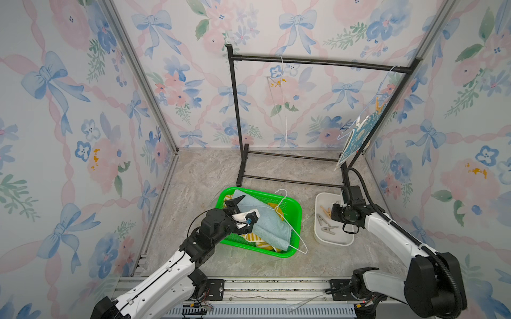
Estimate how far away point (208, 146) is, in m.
1.269
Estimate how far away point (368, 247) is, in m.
0.865
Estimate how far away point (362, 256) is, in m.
0.845
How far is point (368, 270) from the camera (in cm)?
66.8
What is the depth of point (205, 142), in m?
1.239
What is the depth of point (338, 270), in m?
0.809
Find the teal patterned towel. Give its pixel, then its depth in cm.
(357, 136), 84.0 cm
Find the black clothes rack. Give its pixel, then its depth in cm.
(345, 185), 105.5 cm
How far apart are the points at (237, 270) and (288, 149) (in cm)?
75.4
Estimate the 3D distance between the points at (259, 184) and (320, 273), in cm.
50.0
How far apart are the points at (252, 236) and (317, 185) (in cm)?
44.5
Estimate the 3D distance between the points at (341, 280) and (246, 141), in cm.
85.8
